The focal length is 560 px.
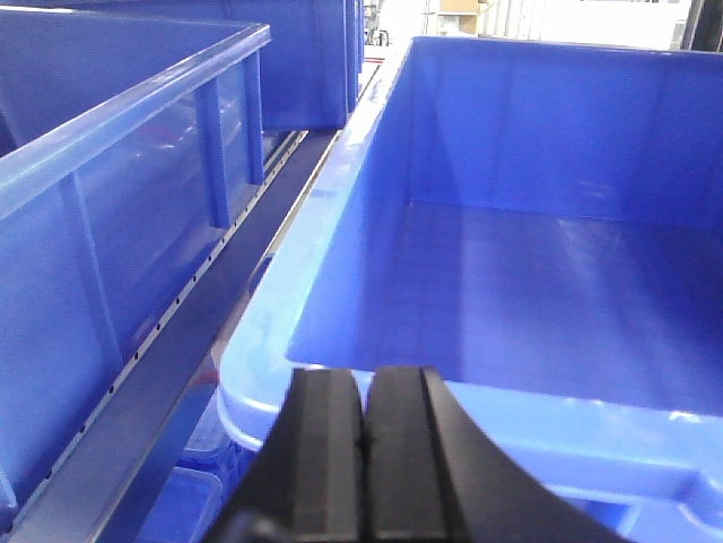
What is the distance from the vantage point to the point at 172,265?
0.430m

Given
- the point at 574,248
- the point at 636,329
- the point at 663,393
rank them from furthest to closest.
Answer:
the point at 574,248, the point at 636,329, the point at 663,393

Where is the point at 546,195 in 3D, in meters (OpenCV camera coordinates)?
(0.195, -0.061, 0.588)

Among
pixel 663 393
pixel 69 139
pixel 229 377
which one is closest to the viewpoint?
pixel 229 377

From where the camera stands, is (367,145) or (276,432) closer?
(276,432)

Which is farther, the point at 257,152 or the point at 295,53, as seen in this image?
the point at 295,53

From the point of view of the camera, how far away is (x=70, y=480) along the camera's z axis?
0.286m

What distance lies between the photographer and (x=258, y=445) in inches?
5.84

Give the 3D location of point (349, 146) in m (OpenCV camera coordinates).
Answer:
(-0.006, -0.057, 0.297)

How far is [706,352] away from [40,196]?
1.447 feet

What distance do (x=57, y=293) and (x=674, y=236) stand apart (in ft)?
1.777

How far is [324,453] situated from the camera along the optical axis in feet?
0.267

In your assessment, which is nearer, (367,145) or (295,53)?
(367,145)

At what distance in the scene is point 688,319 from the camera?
445mm

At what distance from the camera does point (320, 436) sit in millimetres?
85

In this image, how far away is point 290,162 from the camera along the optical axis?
2.141 feet

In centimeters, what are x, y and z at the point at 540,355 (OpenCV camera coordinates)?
(12.9, 7.3, 40.3)

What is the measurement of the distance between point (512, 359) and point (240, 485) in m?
0.348

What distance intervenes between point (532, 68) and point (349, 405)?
513 millimetres

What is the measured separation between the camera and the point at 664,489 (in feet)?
0.443

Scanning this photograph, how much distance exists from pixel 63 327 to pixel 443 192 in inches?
15.93

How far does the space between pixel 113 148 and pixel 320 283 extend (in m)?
0.193

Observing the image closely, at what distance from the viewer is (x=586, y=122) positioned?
1.798ft
